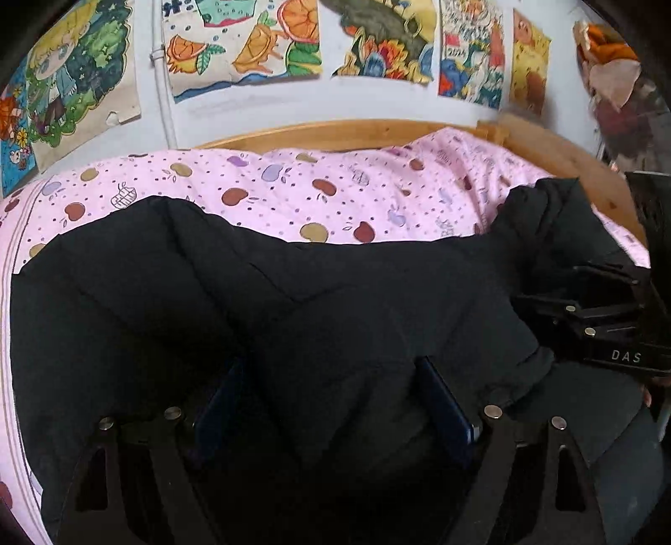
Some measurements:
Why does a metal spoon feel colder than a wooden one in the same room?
Metal conducts heat away from your hand faster than wood does.

Q: distance between the black padded jacket at pixel x=293, y=302 and the surface at x=422, y=307 (mm)? Roughly is fine.
~61 mm.

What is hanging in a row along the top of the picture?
Colourful drawings or paintings on the wall

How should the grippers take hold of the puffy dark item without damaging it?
Pinch a loose fold gently and lift slowly

At what distance from the camera does the pink apple-print bedsheet at pixel x=335, y=196 appear (mm)? Roughly is fine.
~194 mm.

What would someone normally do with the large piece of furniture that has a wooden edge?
Sleep or rest on it

